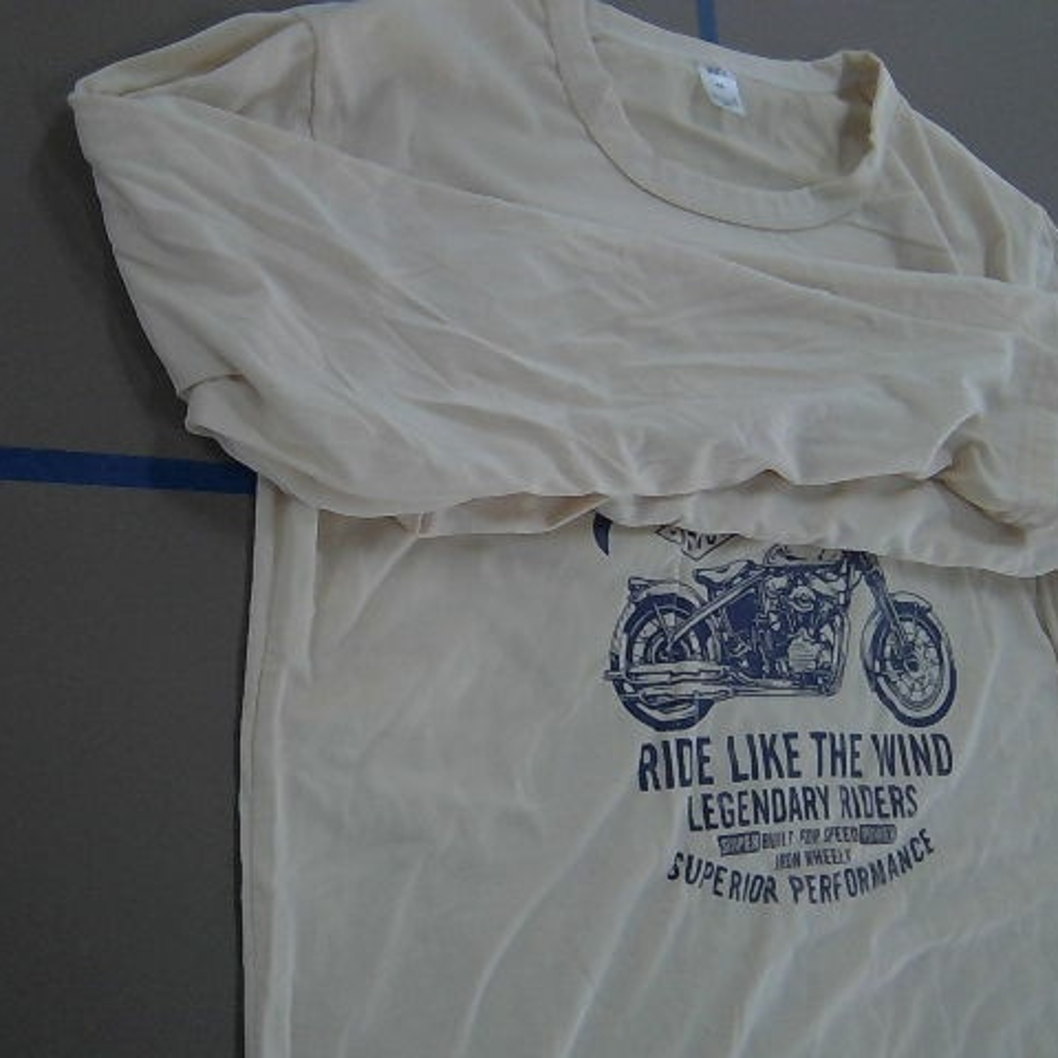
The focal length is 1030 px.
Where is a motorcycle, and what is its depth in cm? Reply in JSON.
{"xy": [750, 629], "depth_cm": 39.6}
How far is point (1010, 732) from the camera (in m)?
0.44
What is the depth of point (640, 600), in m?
0.38
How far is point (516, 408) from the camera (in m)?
0.36
